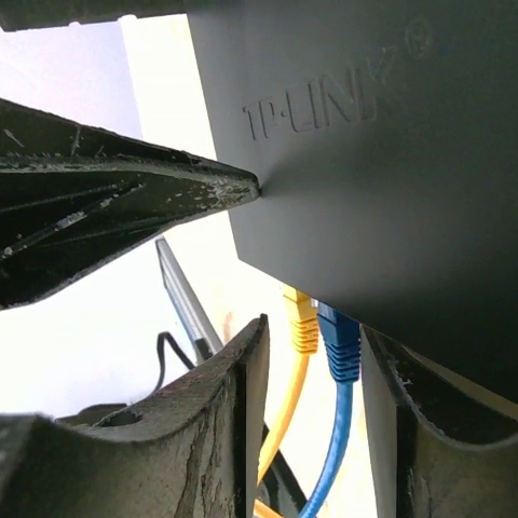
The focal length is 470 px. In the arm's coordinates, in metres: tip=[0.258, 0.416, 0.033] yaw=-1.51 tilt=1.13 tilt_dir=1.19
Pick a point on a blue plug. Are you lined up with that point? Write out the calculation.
Blue plug: pixel (338, 345)
Where the gripper would land if it went straight down: (318, 325)
Offset right in the picture ≈ 0.011 m
Offset up in the picture ≈ -0.002 m
Picture right, in the arm's axes = (cos(yaw), sin(yaw)) = (cos(-1.51), sin(-1.51)) = (0.061, -0.998)
Picture up, in the arm's axes = (-sin(yaw), cos(yaw)) = (0.998, 0.061)
Move = offset right × picture right + offset up × picture up = 0.011 × (0.061, -0.998) + (-0.002) × (0.998, 0.061) = (-0.001, -0.011) m
Goal = tip + move = (0.258, 0.416) + (-0.001, -0.011) = (0.257, 0.405) m
Length of the move = √((-0.001)² + (-0.011)²) = 0.011 m
Lined up (within 0.02 m)? 0.011 < 0.02, so yes
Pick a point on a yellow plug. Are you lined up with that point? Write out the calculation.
Yellow plug: pixel (303, 325)
Where the gripper would land if it went straight down: (318, 325)
Offset right in the picture ≈ -0.017 m
Offset up in the picture ≈ -0.011 m
Picture right, in the arm's axes = (cos(yaw), sin(yaw)) = (cos(-1.51), sin(-1.51)) = (0.061, -0.998)
Picture up, in the arm's axes = (-sin(yaw), cos(yaw)) = (0.998, 0.061)
Move = offset right × picture right + offset up × picture up = -0.017 × (0.061, -0.998) + (-0.011) × (0.998, 0.061) = (-0.012, 0.016) m
Goal = tip + move = (0.258, 0.416) + (-0.012, 0.016) = (0.246, 0.432) m
Length of the move = √((-0.012)² + 0.016²) = 0.02000 m
Lined up (within 0.02 m)? 0.02000 ≥ 0.02, so no
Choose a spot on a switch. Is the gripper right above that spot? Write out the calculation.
Switch: pixel (475, 215)
Where the gripper would land if it went straight down: (318, 325)
Offset right in the picture ≈ 0.066 m
Offset up in the picture ≈ 0.061 m
Picture right, in the arm's axes = (cos(yaw), sin(yaw)) = (cos(-1.51), sin(-1.51)) = (0.061, -0.998)
Picture up, in the arm's axes = (-sin(yaw), cos(yaw)) = (0.998, 0.061)
Move = offset right × picture right + offset up × picture up = 0.066 × (0.061, -0.998) + 0.061 × (0.998, 0.061) = (0.065, -0.062) m
Goal = tip + move = (0.258, 0.416) + (0.065, -0.062) = (0.323, 0.354) m
Length of the move = √(0.065² + (-0.062)²) = 0.090 m
Lined up (within 0.02 m)? 0.090 ≥ 0.02, so no
